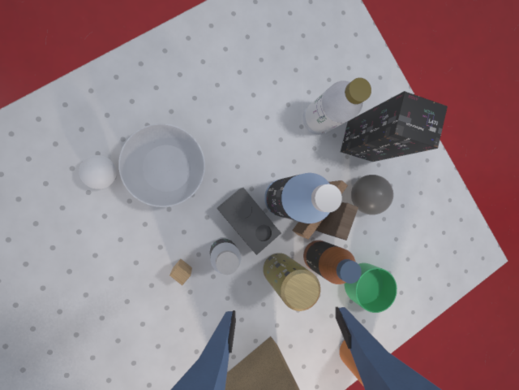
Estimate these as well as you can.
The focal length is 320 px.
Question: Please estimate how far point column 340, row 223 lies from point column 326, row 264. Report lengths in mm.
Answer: 61

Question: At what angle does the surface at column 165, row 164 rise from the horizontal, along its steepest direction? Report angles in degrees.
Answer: 0

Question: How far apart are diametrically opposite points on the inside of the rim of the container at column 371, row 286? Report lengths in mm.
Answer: 69

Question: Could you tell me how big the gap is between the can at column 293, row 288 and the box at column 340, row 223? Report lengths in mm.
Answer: 62

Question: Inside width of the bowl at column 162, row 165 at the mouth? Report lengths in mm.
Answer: 115

